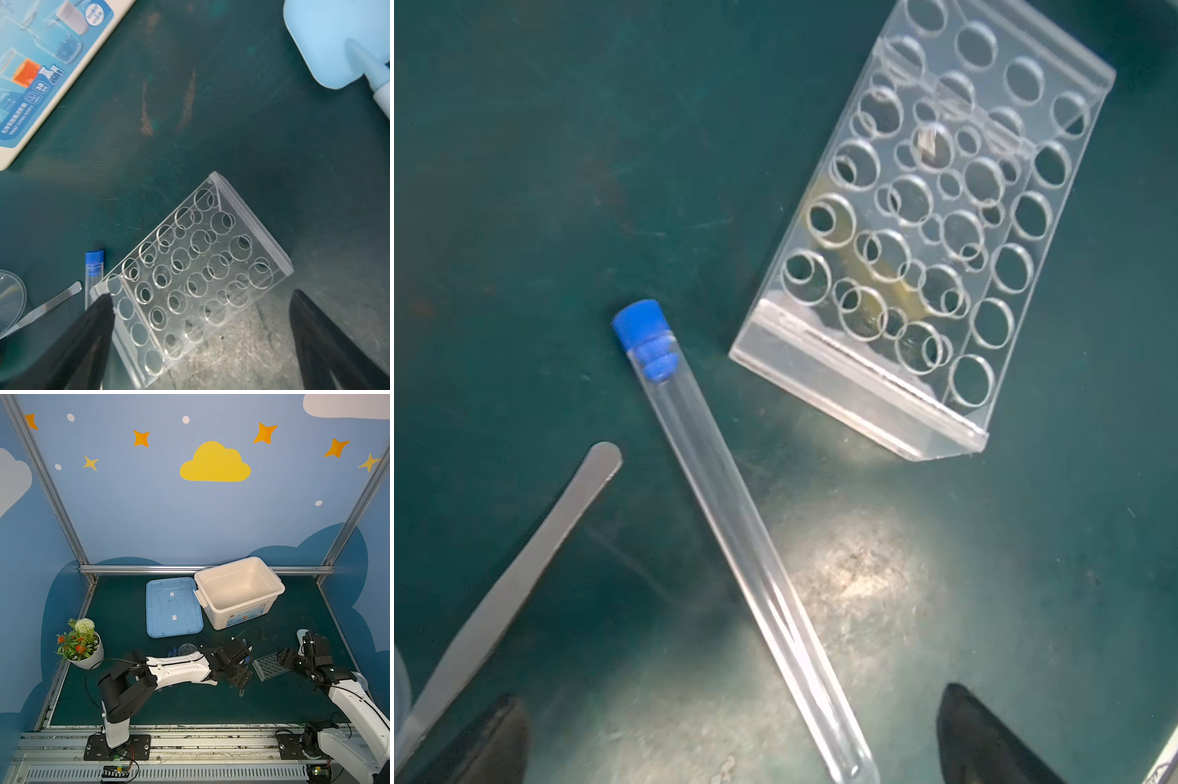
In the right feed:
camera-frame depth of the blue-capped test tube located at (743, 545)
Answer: 0.150 meters
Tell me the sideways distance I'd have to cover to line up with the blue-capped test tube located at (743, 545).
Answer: right by 0.006 meters
